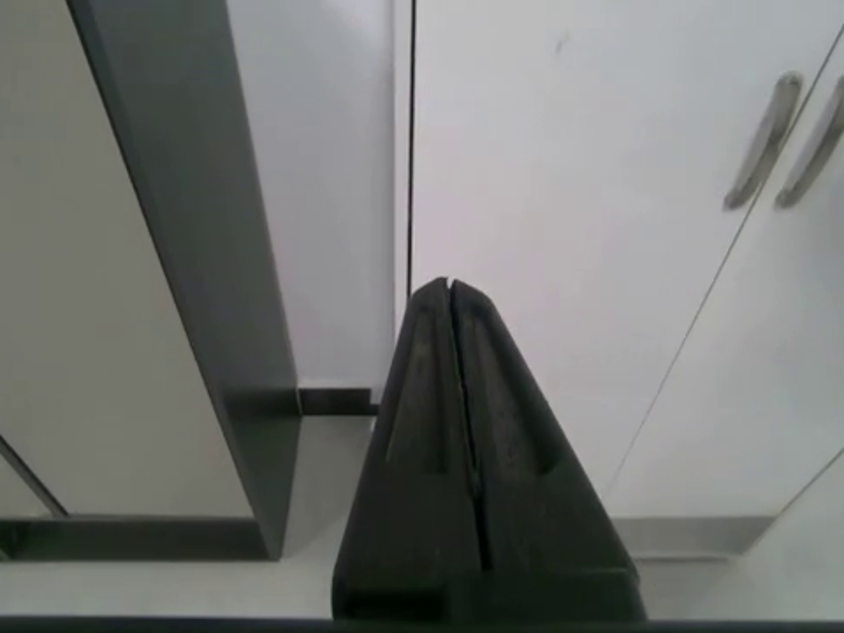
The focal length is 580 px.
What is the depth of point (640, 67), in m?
0.288
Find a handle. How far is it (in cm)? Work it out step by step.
Position in the image: (762, 157)
Edges: (738, 207), (797, 74)
Size in pixels = sqrt((797 - 738)^2 + (207 - 74)^2) = 145 px
True size: about 7.5 cm
Depth = focal length * true size / size in pixels = 580 * 7.5 / 145 = 30.0 cm
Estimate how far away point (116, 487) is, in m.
0.556
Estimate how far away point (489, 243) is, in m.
0.363
